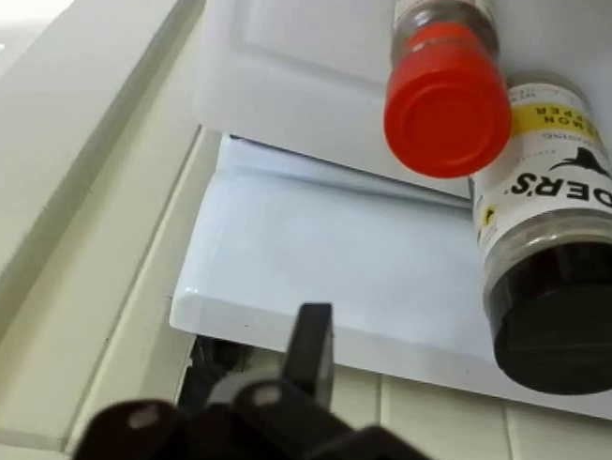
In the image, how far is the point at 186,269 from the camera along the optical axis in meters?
0.391

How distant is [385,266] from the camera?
1.330 ft

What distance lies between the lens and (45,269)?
0.464 meters

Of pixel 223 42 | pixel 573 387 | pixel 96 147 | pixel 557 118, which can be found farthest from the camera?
pixel 96 147

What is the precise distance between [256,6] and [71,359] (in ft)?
0.743

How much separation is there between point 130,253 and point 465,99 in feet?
1.047

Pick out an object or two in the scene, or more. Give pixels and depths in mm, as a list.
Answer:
- red-capped bottle (448, 106): 229 mm

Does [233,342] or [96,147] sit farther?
[96,147]

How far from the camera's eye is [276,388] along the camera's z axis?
11.7cm

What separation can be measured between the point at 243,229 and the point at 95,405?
0.413 feet

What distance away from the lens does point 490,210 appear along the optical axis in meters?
0.280

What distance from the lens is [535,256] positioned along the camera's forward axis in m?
0.242

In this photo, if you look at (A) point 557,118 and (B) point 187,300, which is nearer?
(A) point 557,118

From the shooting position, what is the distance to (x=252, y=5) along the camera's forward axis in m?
0.336

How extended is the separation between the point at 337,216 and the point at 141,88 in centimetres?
30.9

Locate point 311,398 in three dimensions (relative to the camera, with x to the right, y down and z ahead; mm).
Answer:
(1, 29, 118)

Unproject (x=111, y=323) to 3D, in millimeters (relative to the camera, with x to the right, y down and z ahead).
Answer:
(-118, 58, 437)

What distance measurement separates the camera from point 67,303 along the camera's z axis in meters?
0.445
